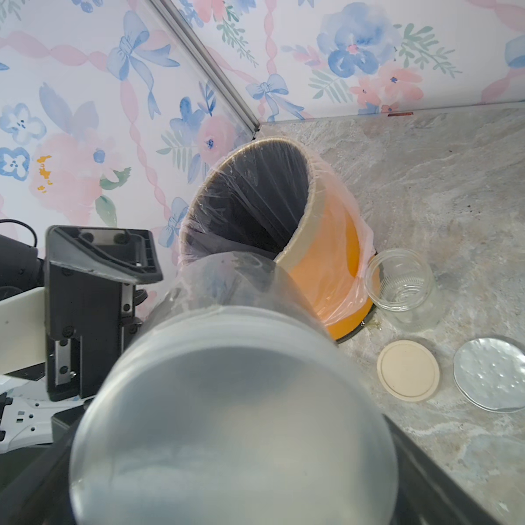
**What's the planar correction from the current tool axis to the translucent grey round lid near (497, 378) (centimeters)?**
Move the gripper 31.7 centimeters to the right and 19.5 centimeters down.

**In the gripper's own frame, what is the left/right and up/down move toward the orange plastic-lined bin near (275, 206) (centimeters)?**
The sideways and vertical offset from the gripper's axis to the orange plastic-lined bin near (275, 206) is 5.4 centimeters to the right and 5.6 centimeters down.

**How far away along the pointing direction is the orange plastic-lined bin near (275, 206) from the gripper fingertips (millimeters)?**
428 millimeters from the fingertips.

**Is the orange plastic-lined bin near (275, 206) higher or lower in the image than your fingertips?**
The orange plastic-lined bin near (275, 206) is higher in the image.

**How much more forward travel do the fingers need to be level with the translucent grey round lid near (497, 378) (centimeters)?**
20.7 centimeters.

